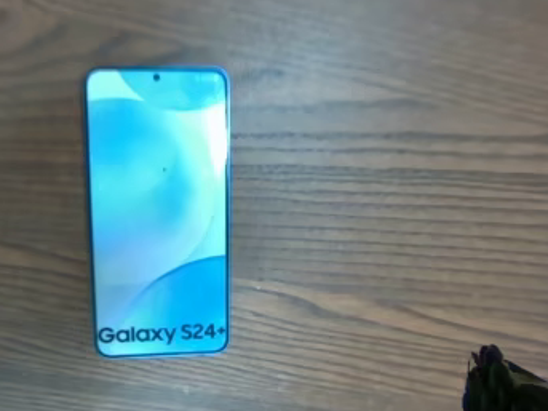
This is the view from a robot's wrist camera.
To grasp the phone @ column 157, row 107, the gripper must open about 7.5 centimeters.
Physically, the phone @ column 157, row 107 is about 15.6 centimeters in length.
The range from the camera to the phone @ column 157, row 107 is 26.9 centimeters.
